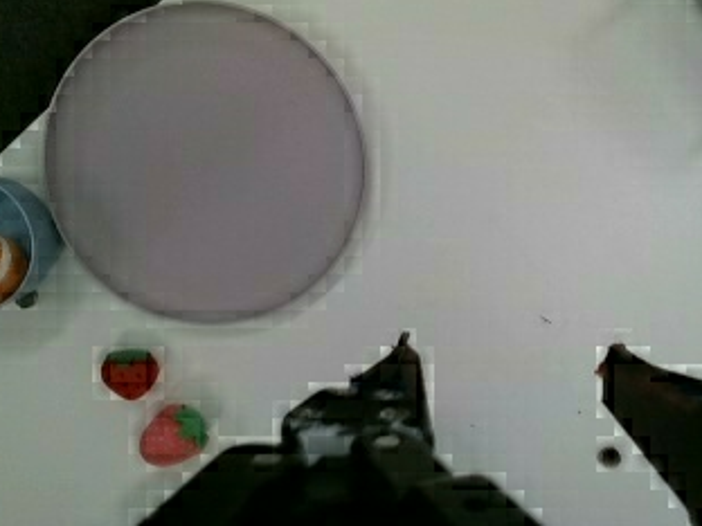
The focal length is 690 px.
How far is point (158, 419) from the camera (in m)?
0.54
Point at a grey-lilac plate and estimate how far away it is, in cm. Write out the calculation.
Location: (203, 160)
Edges: (46, 161), (363, 161)
Apparent size = 363 - 46 = 317 px
Actual size ≈ 24.6 cm
Distance from the camera = focal length * actual size / apparent size = 690 * 24.6 / 317 = 53.5 cm
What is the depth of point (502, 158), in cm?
57.0
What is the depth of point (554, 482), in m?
0.56
